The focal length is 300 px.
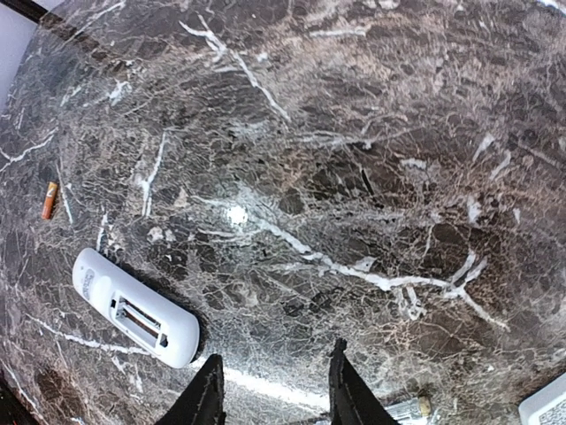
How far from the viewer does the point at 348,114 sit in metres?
0.186

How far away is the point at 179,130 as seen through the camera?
22.8cm

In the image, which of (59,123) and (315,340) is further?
(59,123)

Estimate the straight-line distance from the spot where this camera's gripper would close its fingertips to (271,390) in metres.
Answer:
0.111

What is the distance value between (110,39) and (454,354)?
1.470 ft

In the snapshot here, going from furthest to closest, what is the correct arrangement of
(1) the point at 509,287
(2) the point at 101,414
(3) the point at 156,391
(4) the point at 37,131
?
(4) the point at 37,131 → (2) the point at 101,414 → (3) the point at 156,391 → (1) the point at 509,287

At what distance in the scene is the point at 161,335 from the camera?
0.628 ft

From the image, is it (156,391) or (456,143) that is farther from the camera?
(156,391)

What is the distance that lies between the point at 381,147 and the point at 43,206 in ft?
1.192

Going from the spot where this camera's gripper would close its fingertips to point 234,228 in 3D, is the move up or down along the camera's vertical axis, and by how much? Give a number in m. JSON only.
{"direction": "up", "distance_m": 0.041}

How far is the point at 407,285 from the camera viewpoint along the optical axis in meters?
0.163

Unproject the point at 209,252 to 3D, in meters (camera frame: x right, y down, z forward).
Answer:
(-0.046, 0.028, 0.207)

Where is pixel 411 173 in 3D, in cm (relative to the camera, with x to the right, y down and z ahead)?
(8.3, -2.4, 16.9)

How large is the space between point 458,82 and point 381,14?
0.256ft

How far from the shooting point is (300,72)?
200mm

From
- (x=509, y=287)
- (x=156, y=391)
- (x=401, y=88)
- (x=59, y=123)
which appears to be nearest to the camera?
(x=509, y=287)

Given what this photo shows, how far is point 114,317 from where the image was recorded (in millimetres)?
208

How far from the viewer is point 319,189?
0.187 m

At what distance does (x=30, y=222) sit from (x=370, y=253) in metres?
0.391

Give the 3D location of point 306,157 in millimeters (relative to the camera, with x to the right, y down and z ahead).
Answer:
(20, -36, 192)

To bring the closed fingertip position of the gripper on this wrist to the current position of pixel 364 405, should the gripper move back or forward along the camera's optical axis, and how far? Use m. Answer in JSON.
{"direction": "back", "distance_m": 0.031}

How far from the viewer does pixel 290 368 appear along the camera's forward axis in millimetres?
179

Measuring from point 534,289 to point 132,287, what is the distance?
0.917 ft

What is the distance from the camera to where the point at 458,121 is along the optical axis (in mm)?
161

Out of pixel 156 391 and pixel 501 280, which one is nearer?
pixel 501 280

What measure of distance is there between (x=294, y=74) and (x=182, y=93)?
0.316 feet

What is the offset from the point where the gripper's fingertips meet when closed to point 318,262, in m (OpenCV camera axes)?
(0.027, -0.022, 0.088)
